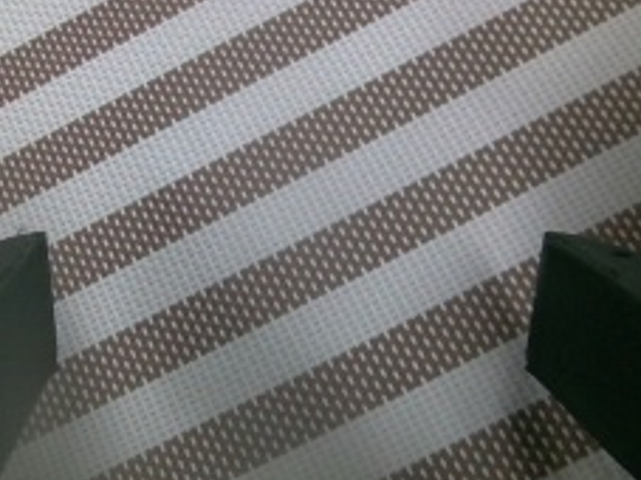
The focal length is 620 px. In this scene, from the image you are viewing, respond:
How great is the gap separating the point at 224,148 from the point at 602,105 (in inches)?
2.93

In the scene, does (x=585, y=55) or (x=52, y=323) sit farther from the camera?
(x=585, y=55)

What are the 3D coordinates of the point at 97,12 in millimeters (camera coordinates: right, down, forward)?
(-50, -51, 131)

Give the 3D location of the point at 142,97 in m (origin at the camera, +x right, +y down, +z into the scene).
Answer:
(-0.038, -0.031, 0.127)

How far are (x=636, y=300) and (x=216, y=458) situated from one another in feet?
0.249

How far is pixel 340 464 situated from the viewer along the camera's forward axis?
0.115 metres

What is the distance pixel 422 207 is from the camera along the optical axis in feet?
0.404

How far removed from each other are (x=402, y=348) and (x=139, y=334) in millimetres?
51

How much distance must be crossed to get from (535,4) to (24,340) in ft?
0.380

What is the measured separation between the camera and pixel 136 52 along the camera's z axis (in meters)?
0.129

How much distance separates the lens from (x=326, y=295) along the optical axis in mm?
120

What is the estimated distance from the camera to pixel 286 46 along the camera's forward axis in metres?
0.129

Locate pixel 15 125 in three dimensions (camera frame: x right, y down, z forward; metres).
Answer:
(-0.067, -0.025, 0.126)

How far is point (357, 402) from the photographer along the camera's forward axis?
117 millimetres

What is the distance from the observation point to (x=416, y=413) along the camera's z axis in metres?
0.117

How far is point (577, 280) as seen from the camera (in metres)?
0.087

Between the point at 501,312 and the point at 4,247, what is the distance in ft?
0.288

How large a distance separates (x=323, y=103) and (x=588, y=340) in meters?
0.068

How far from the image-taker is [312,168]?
0.409 ft
